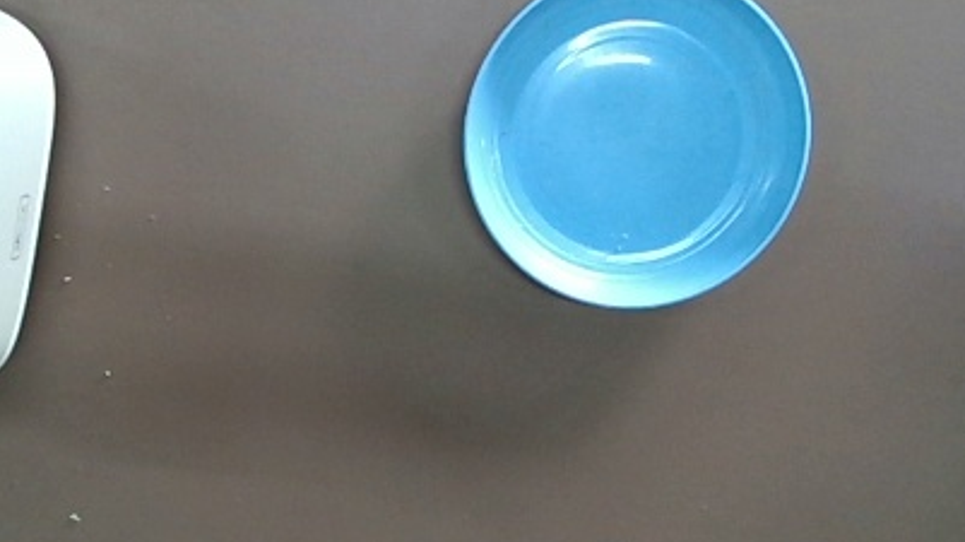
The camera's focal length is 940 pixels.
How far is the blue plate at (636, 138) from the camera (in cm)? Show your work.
True span ≈ 19.6 cm
Opposite edges: (465, 136), (809, 136)
Span in the image = 809 - 465 = 344 px
Distance = focal length · true span / span in the image = 940 · 19.6 / 344 = 53.6 cm
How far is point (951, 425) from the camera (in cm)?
58.6
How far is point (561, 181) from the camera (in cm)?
55.4
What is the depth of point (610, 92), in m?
0.546
